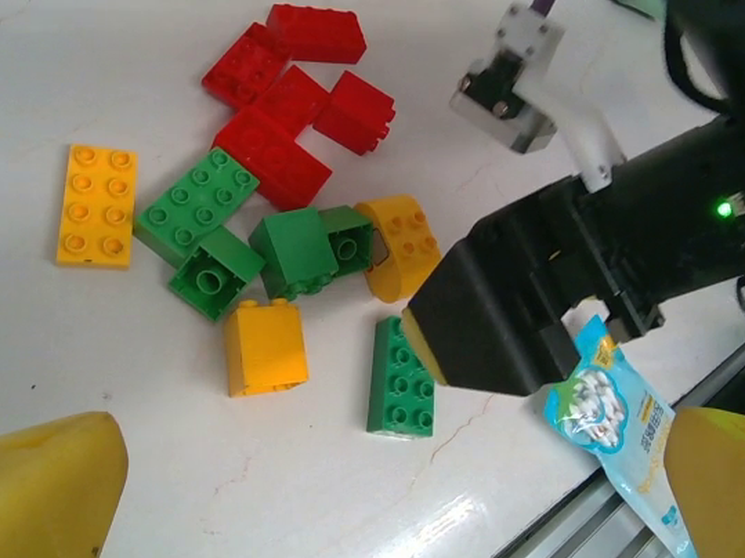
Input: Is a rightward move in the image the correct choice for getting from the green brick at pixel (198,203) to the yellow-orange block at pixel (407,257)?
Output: Yes.
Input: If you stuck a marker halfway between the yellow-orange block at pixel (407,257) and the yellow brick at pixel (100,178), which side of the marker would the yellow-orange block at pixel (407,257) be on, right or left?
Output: Right.
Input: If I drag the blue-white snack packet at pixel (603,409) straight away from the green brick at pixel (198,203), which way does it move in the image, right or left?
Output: Right.
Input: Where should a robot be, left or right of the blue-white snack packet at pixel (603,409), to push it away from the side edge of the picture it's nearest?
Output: Right.
